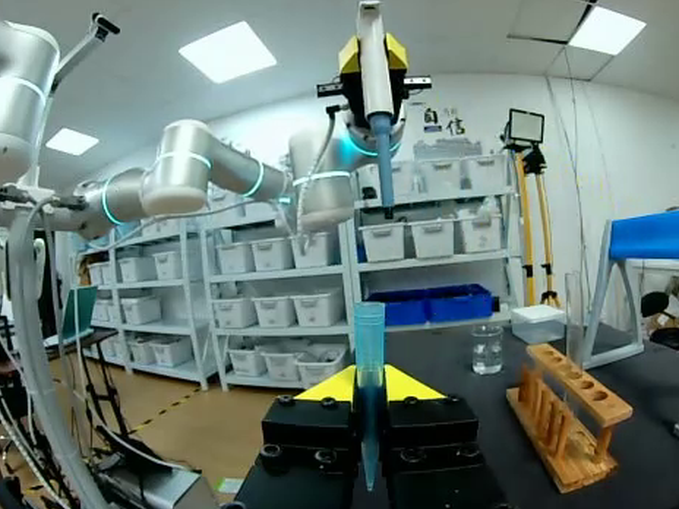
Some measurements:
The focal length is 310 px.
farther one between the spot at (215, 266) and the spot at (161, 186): The spot at (215, 266)
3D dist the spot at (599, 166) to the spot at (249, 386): 3.8 metres
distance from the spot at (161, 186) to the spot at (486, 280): 2.4 metres
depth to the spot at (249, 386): 2.4 metres
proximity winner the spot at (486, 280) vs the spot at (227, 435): The spot at (227, 435)
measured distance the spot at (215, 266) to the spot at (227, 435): 1.5 metres
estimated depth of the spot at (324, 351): 2.2 metres
